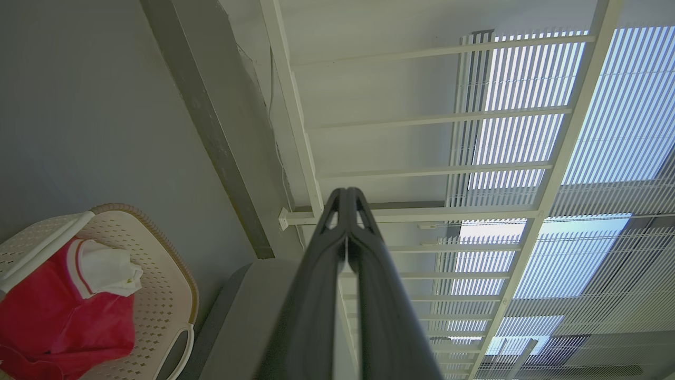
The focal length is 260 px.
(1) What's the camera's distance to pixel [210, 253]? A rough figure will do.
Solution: 74 centimetres
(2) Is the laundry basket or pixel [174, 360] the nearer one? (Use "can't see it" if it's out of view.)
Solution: The laundry basket
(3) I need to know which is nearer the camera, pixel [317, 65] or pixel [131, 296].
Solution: Pixel [131, 296]
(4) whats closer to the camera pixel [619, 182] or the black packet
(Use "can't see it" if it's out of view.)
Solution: can't see it
